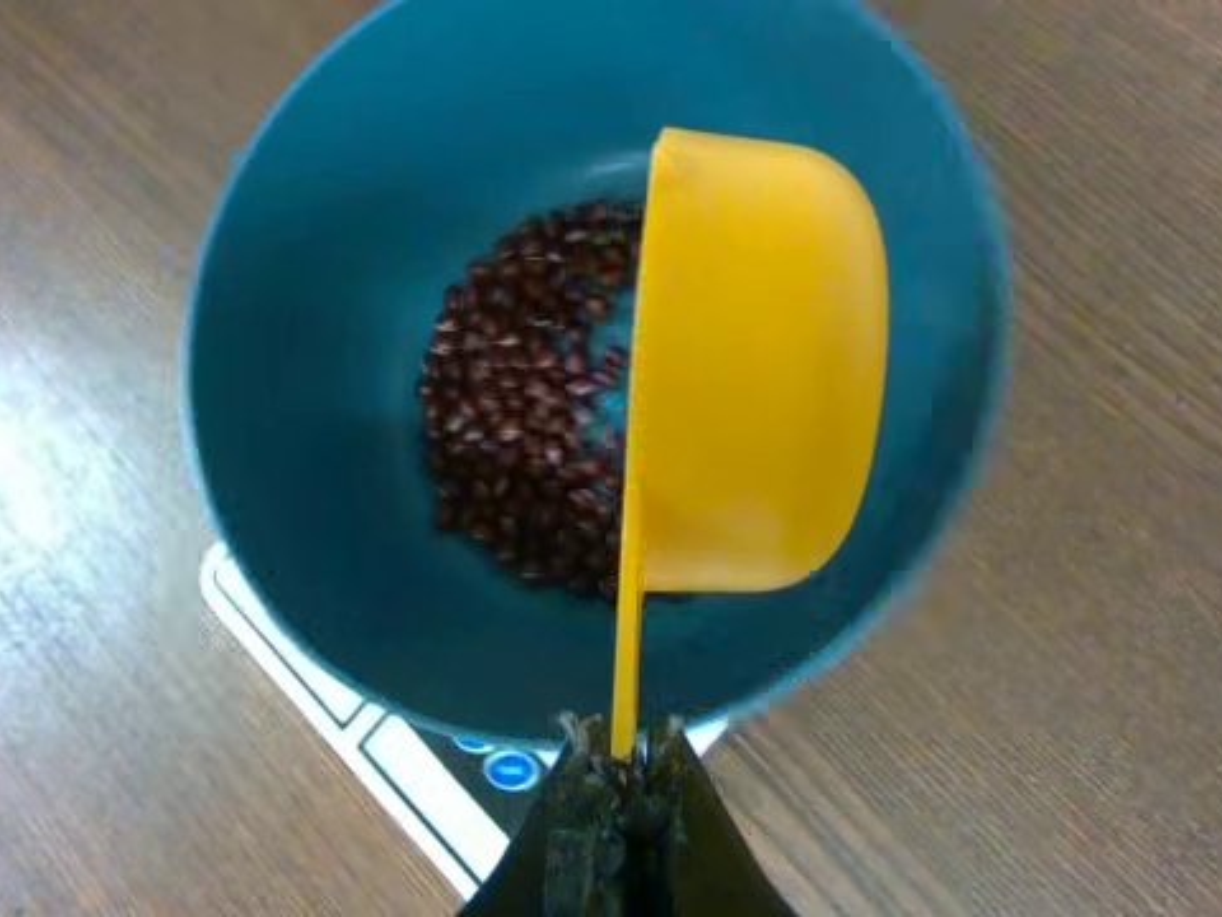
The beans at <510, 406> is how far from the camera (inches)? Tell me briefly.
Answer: The estimated depth of the beans at <510, 406> from the camera is 8.8 inches.
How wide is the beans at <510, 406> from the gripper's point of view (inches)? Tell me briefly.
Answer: To grasp the beans at <510, 406>, the gripper must open about 2.1 inches.
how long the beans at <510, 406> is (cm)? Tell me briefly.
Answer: The longest side of the beans at <510, 406> is approximately 10.1 centimeters.
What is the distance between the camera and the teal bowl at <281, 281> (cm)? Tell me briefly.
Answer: The teal bowl at <281, 281> appears at a camera distance of 19.7 centimeters.
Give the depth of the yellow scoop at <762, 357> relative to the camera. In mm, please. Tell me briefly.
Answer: The yellow scoop at <762, 357> has a depth from the camera of 99 millimeters.
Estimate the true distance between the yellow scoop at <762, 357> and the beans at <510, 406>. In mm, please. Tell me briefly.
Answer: The estimated distance from the beans at <510, 406> to the yellow scoop at <762, 357> is 135 millimeters.
